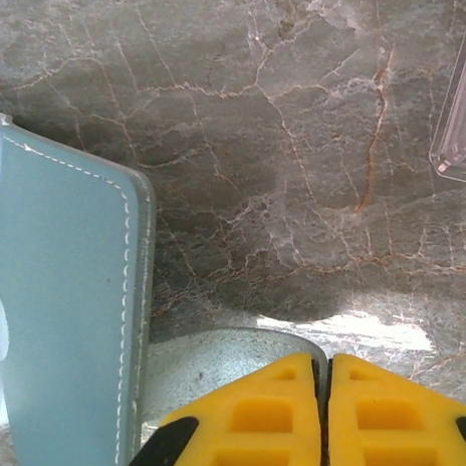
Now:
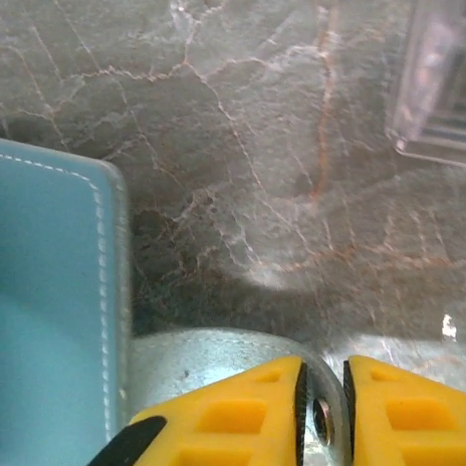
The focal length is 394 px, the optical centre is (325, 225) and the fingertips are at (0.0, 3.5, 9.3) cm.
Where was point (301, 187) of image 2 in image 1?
[349, 199]
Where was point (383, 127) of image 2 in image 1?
[427, 152]
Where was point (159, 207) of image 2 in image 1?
[215, 210]
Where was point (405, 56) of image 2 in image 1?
[452, 95]
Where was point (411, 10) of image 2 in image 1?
[458, 57]
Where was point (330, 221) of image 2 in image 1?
[372, 230]
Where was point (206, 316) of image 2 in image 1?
[248, 312]
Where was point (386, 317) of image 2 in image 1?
[413, 318]
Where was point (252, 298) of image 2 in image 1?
[293, 296]
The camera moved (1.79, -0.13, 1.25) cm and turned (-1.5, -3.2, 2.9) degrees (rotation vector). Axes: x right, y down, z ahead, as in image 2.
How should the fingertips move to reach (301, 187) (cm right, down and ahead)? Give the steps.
Match in image 1: (349, 199)
Lens distortion: small
Without the rotation = (349, 199) rotated by (1.5, 3.2, -2.9) degrees = (370, 187)
Parallax in x = 370 - 301 = 69 px
Pixels from centre = 370 - 325 = 45 px
Depth = (focal length * move right - pixels from centre * move ahead) / parallax = (394 * 1.79 - 45 * 1.25) / 69 = (705.26 - 56.25) / 69 = 649.01 / 69 = 9.4 cm
Right of the camera = (x - centre x) * depth / focal length = (301 - 325) * 9.4 / 394 = -0.6 cm
Down from the camera = (y - centre y) * depth / focal length = (187 - 225) * 9.4 / 394 = -0.9 cm
From the fingertips = (right, down, depth) - fingertips = (-0.6, -0.9, 9.4) - (0.0, 3.5, 9.3) = (-0.6, -4.4, 0.1) cm
Would the fingertips close on that exact spot? no
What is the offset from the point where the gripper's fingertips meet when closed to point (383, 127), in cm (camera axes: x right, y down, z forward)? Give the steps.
Match in image 1: (427, 152)
Lens distortion: small
Without the rotation = (427, 152) rotated by (1.5, 3.2, -2.9) degrees = (447, 134)
Parallax in x = 447 - 383 = 64 px
Pixels from centre = 447 - 325 = 122 px
Depth = (focal length * move right - pixels from centre * move ahead) / parallax = (394 * 1.79 - 122 * 1.25) / 64 = (705.26 - 152.5) / 64 = 552.76 / 64 = 8.6 cm
Right of the camera = (x - centre x) * depth / focal length = (383 - 325) * 8.6 / 394 = 1.3 cm
Down from the camera = (y - centre y) * depth / focal length = (127 - 225) * 8.6 / 394 = -2.1 cm
From the fingertips = (right, down, depth) - fingertips = (1.3, -2.1, 8.6) - (0.0, 3.5, 9.3) = (1.3, -5.6, -0.7) cm
Would the fingertips close on that exact spot? no
